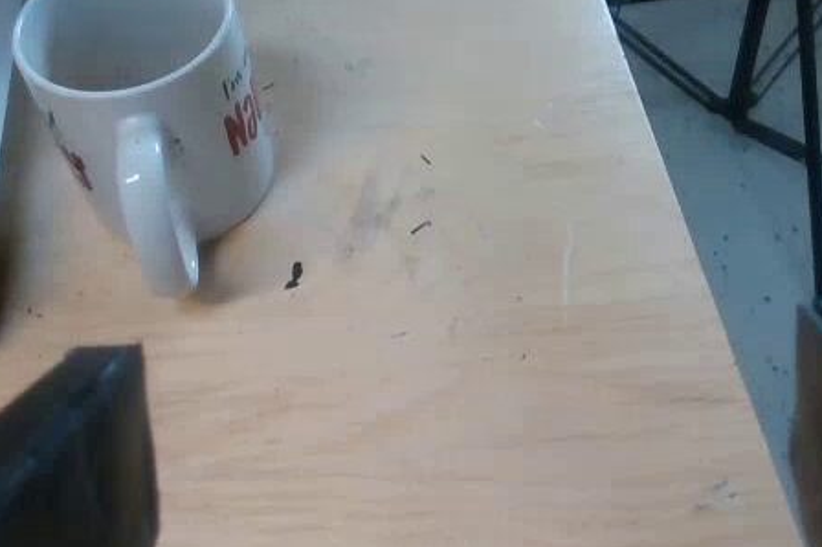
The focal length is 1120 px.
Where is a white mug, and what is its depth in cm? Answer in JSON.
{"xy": [151, 101], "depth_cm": 40.3}
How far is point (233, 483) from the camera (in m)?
0.402
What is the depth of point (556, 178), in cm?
48.7
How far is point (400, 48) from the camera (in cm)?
54.5
